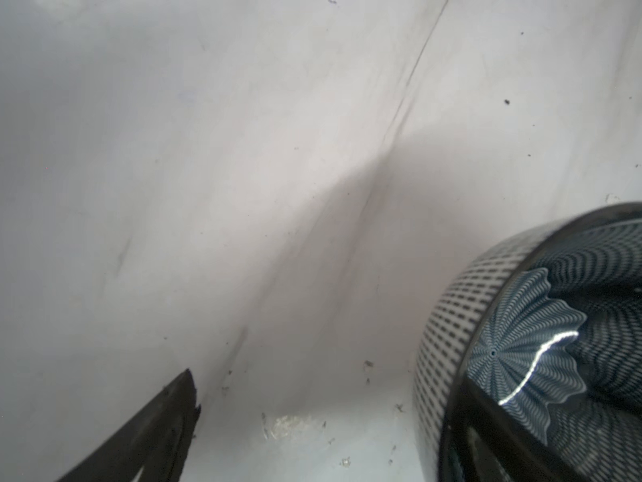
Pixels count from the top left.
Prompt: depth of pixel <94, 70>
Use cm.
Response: 9.7 cm

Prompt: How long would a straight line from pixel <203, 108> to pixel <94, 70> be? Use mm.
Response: 39 mm

